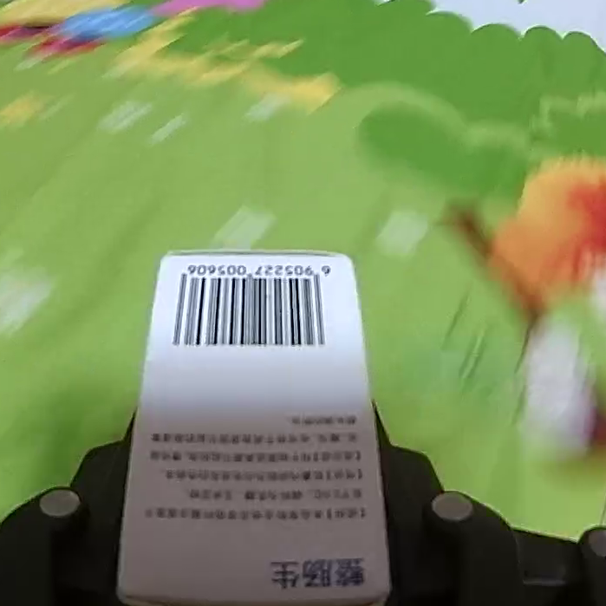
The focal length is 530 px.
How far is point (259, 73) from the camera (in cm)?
22.7
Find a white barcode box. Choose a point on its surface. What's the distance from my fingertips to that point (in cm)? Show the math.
Where the fingertips would meet: at (261, 415), depth ≈ 12.9 cm
White barcode box: at (252, 498), depth ≈ 7.5 cm
Forward = object depth - fingertip depth = 7.5 - 12.9 = -5.4 cm
Right of the fingertips ≈ -0.2 cm
Down from the fingertips ≈ -0.2 cm
Distance = √(forward² + right² + down²) = √((-5.4)² + (-0.2)² + (-0.2)²) = 5.4 cm
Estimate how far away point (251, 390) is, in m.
0.088
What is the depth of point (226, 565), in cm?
6.8
